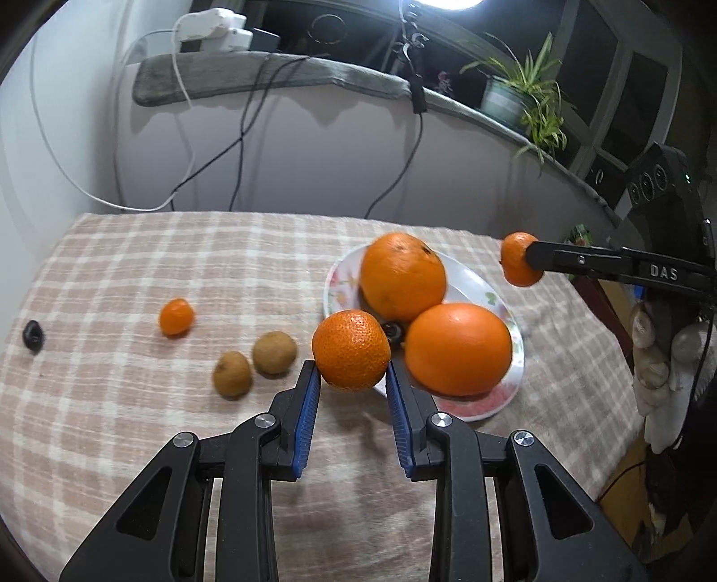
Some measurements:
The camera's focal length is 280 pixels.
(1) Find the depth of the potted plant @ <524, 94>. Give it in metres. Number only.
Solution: 0.391
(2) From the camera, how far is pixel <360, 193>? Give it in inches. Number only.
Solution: 19.1
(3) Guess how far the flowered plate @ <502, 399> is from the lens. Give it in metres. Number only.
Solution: 0.168
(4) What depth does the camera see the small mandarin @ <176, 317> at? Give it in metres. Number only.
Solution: 0.162
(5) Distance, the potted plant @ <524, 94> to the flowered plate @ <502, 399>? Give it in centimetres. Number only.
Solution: 62.5
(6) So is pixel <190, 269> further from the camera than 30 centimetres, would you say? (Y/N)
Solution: N
